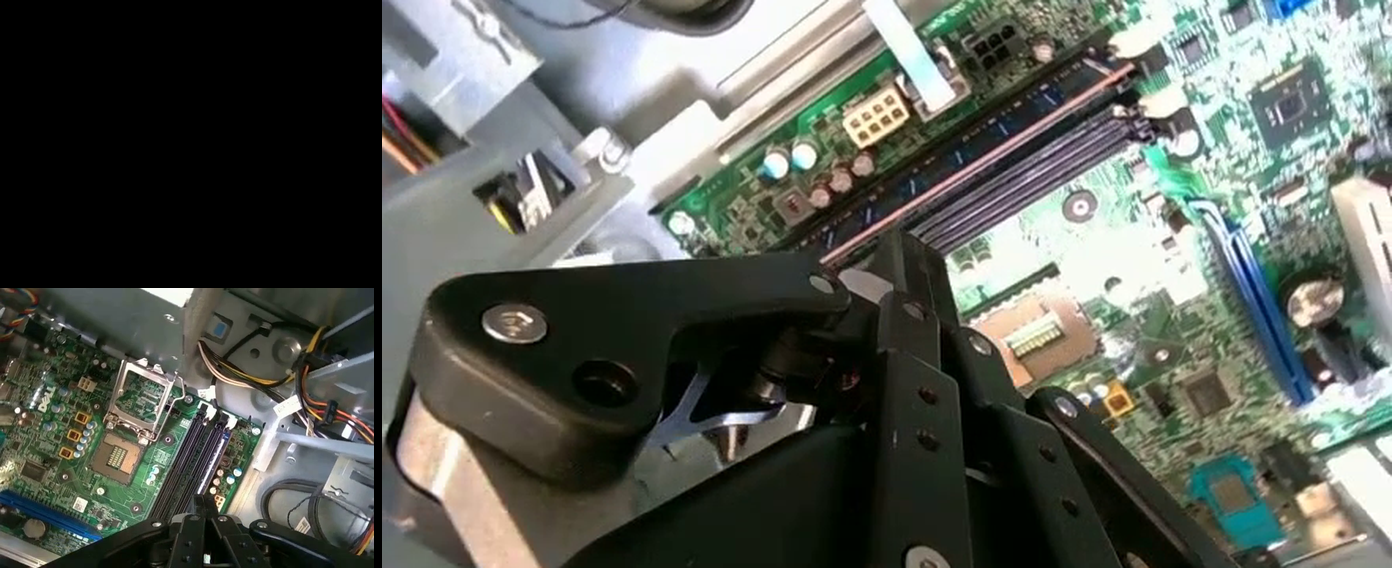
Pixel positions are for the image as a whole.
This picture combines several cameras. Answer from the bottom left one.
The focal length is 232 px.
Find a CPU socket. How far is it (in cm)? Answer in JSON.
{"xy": [120, 456], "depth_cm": 22.3}
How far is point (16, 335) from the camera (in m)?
0.182
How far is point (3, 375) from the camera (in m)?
0.213
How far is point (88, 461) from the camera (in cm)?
22.3
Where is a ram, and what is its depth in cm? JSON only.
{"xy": [214, 456], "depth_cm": 20.4}
